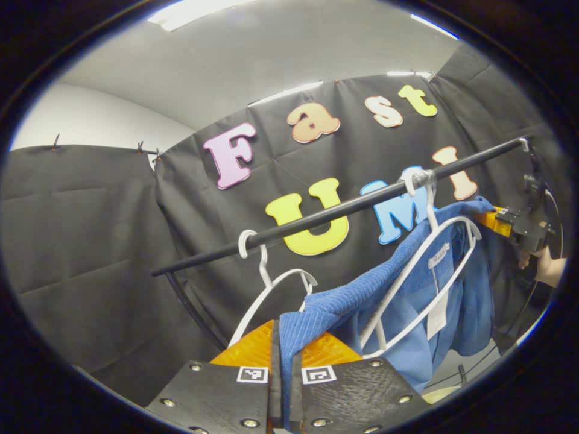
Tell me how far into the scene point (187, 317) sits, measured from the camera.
roughly 27.7 in
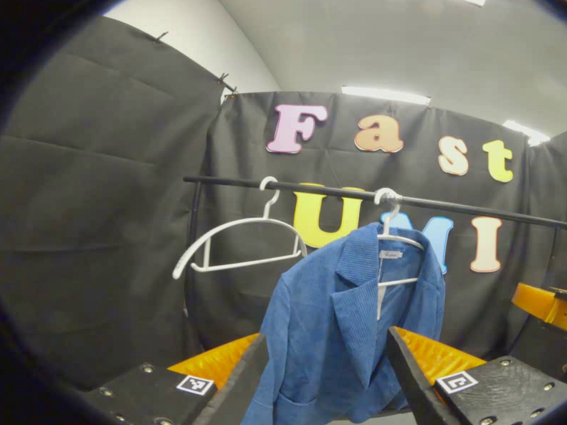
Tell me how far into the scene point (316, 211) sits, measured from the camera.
roughly 41.2 in
